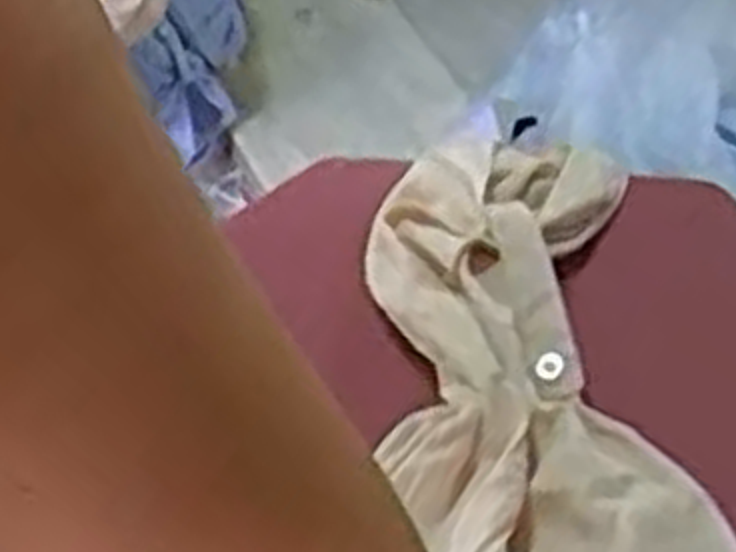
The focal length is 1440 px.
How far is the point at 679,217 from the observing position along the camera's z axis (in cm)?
63.6

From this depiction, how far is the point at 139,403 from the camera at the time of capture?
24.4 centimetres

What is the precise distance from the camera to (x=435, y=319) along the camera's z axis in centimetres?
57.6

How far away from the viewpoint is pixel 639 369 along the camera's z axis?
0.605 meters

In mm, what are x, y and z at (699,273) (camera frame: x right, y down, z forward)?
(138, -2, 622)

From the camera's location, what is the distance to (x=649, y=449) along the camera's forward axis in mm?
560

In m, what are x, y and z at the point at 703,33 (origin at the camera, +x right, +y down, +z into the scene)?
(0.306, -0.225, 1.345)

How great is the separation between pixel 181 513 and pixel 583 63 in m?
1.215

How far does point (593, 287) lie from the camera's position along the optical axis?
0.622 meters

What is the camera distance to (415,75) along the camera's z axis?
1821mm

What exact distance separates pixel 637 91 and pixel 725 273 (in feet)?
2.497

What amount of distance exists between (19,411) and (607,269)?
0.423 metres

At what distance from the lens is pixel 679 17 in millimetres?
1355

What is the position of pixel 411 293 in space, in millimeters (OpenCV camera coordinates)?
(17, 6, 586)

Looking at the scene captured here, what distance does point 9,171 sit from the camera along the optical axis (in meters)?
0.231
